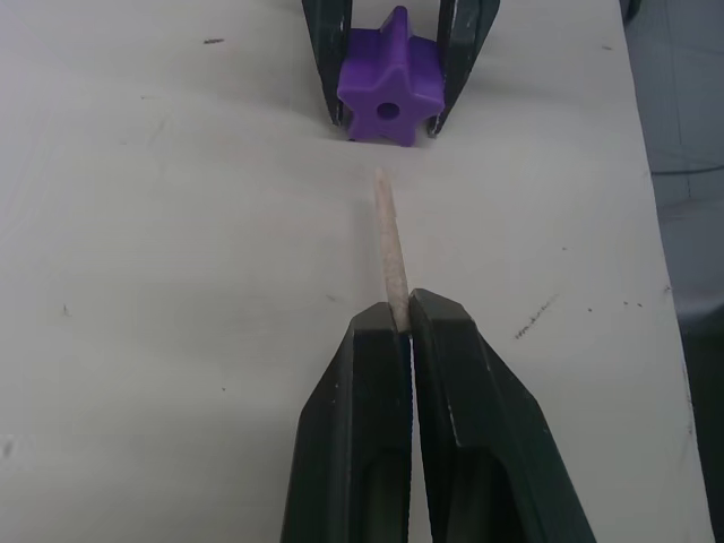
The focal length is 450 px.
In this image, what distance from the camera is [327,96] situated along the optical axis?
141mm

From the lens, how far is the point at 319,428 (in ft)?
0.21

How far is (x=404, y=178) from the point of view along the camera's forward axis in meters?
0.14

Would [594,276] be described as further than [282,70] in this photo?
No

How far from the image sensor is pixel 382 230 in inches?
4.90

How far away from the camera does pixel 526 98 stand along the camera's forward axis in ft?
0.53

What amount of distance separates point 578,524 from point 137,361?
3.97 inches

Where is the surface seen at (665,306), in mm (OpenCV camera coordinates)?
(87, 11, 126)

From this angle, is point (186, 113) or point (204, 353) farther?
point (186, 113)

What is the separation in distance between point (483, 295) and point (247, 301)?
0.07m

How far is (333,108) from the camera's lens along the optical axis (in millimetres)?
143

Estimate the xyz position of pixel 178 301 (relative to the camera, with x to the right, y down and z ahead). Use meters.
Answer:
(-0.049, 0.009, 0.118)

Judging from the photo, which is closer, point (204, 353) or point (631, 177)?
point (204, 353)

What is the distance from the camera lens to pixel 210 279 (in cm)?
12.1

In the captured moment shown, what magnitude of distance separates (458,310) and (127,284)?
0.292 feet

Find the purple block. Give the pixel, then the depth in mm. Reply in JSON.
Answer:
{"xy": [389, 93], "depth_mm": 129}

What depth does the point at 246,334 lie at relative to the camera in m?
0.12

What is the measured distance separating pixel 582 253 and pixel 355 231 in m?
0.07
